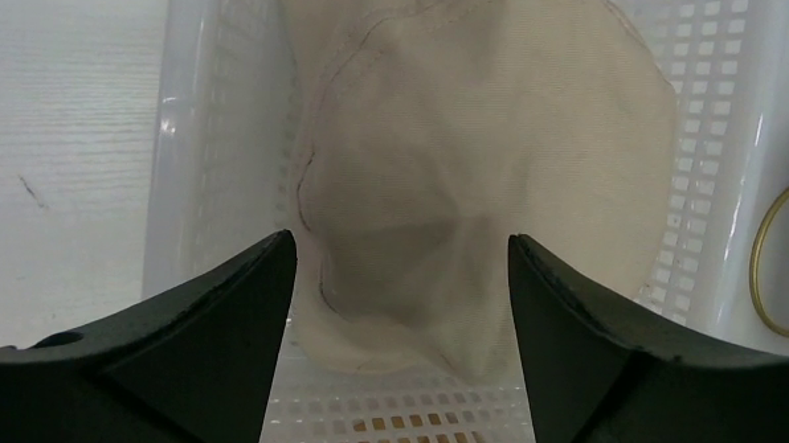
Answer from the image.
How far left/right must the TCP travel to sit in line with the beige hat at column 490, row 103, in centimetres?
Right: 2.5 cm
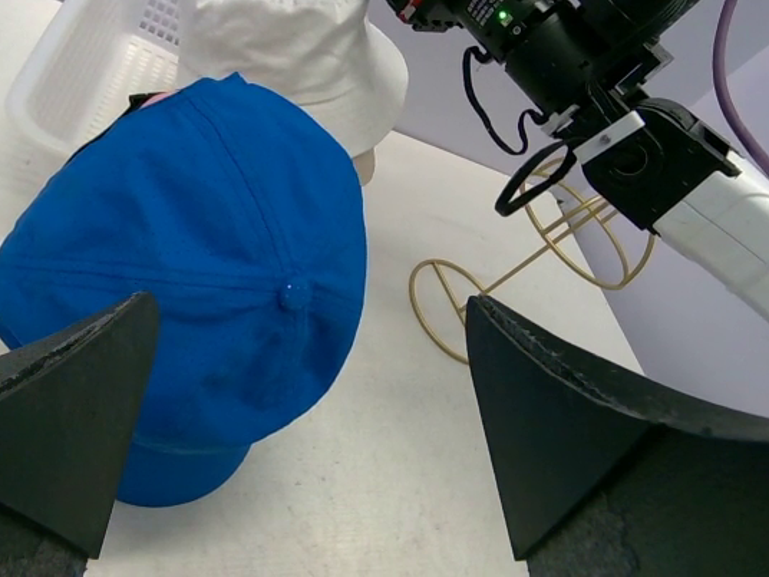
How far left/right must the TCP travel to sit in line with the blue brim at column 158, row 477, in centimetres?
Left: 9.9 cm
